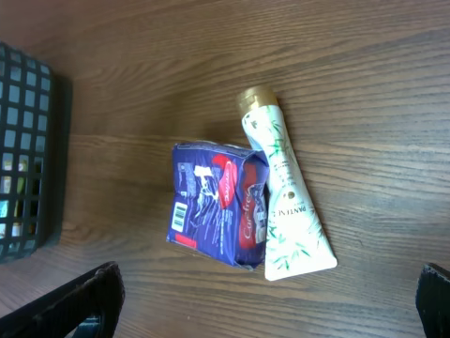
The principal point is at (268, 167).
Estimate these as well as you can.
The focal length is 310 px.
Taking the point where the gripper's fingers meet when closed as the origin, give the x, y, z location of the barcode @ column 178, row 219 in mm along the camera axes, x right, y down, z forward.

(-106, 26, 265)

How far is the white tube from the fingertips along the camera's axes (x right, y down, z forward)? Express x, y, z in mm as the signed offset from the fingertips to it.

(33, 56, 222)

